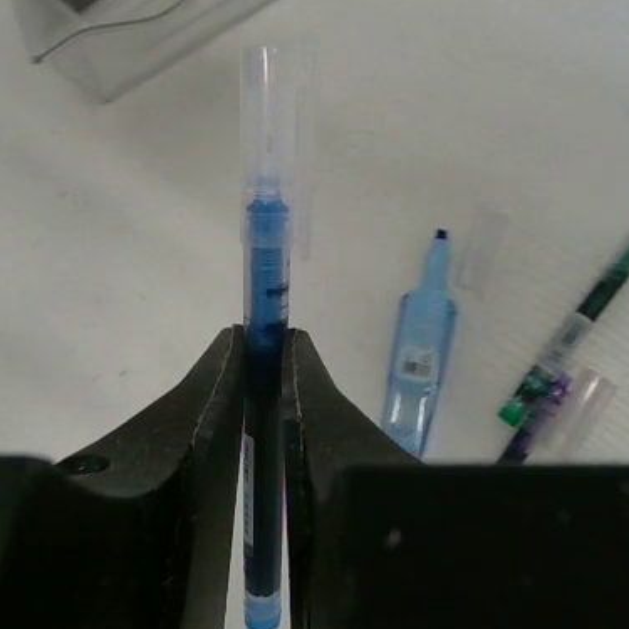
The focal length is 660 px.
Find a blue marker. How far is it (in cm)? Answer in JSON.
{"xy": [418, 356], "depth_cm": 30.7}
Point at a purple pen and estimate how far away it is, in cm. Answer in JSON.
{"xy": [549, 405], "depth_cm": 29.0}
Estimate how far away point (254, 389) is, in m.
0.14
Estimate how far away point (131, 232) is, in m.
0.40
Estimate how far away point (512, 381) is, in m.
0.30
